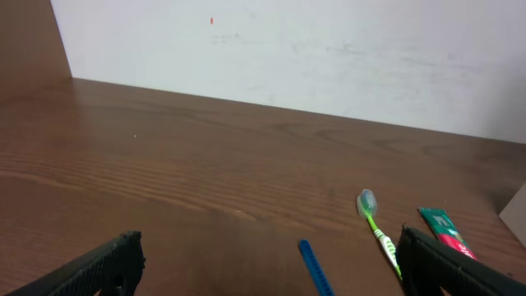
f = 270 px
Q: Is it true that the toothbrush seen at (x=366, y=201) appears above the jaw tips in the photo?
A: Yep.
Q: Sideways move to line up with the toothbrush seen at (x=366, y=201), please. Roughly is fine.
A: 13 cm right.
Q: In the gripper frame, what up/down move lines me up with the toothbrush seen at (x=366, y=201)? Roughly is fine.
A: 14 cm down.
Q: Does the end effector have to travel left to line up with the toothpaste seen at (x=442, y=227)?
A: Nope.
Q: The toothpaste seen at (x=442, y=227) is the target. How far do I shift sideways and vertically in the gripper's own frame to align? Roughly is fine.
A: 22 cm right; 16 cm down.
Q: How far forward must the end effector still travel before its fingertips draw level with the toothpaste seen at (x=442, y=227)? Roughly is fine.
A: ~18 cm.
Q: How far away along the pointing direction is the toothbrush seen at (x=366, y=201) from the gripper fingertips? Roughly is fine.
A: ~21 cm.
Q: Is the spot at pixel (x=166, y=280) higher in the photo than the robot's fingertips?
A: Nope.
